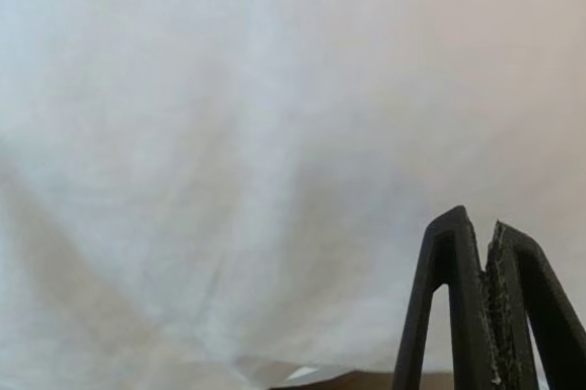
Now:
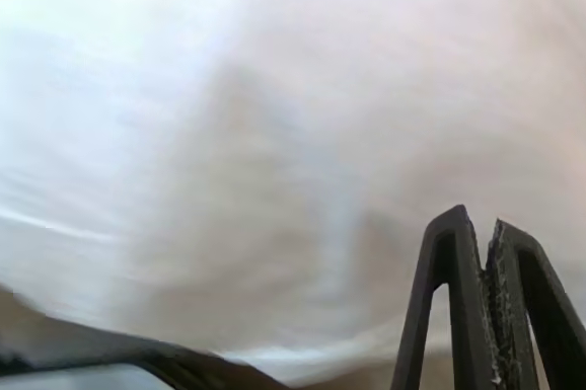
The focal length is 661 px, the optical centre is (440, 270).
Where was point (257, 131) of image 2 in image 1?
[132, 260]
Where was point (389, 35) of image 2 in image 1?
[226, 145]
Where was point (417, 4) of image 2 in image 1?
[242, 108]
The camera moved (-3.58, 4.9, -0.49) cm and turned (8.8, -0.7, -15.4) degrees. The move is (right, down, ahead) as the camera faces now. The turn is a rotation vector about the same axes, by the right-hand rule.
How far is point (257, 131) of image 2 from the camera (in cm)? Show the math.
In image 1: (132, 260)
Lens distortion: small
Corrected for the turn = (132, 260) rotated by (-8.8, 0.7, 15.4) degrees = (142, 280)
Disparity in y = 280 − 131 = 149 px
Pixels from centre = 280 − 270 = 10 px
Depth = (focal length × move down − pixels from centre × move ahead) / disparity = (661 × 4.9 − 10 × (-0.49)) / 149 = (3238.9 − (-4.9)) / 149 = 3243.8 / 149 = 21.8 cm
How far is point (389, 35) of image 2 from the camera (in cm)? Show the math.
In image 1: (226, 145)
Lens distortion: small
Corrected for the turn = (226, 145) rotated by (-8.8, 0.7, 15.4) degrees = (266, 197)
Disparity in y = 197 − 35 = 162 px
Pixels from centre = 197 − 270 = -73 px
Depth = (focal length × move down − pixels from centre × move ahead) / disparity = (661 × 4.9 − (-73) × (-0.49)) / 162 = (3238.9 − 35.77) / 162 = 3203.13 / 162 = 19.8 cm
